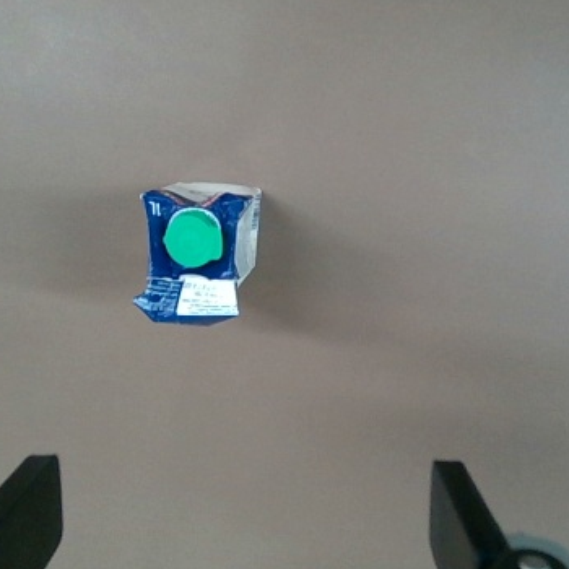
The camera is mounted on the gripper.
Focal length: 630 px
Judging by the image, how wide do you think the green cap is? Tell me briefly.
Something like 3.4 cm.

